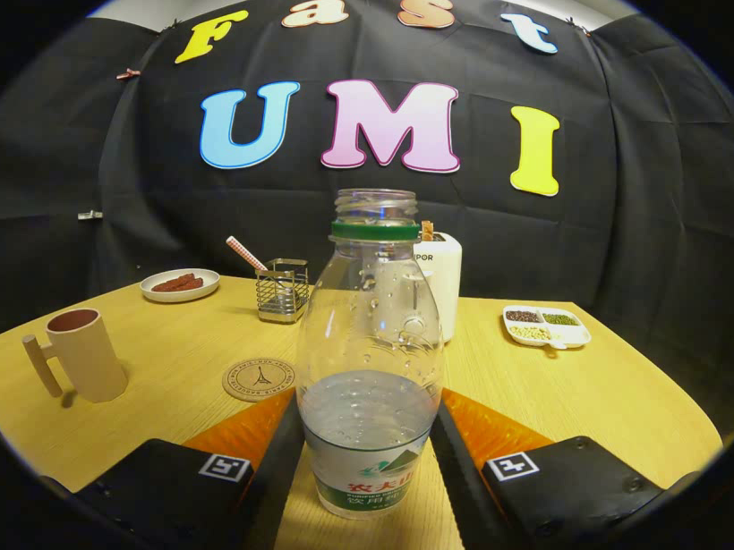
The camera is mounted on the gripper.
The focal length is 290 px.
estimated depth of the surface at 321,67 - 61.0 cm
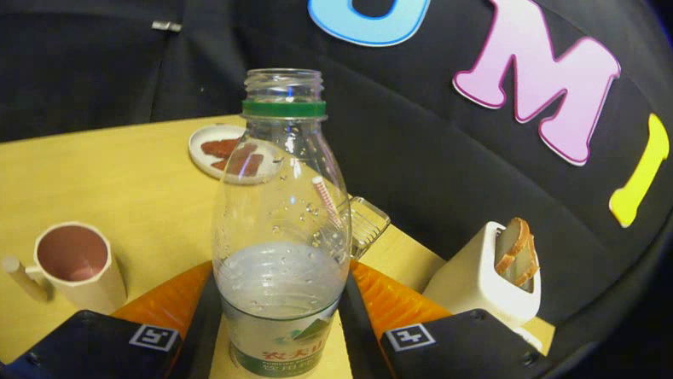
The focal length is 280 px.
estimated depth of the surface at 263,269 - 9.9 cm
